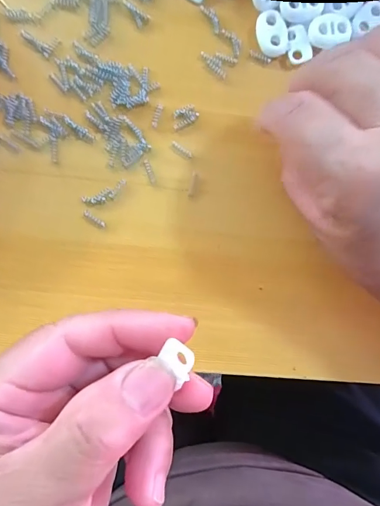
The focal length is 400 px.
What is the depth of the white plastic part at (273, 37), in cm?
20.4
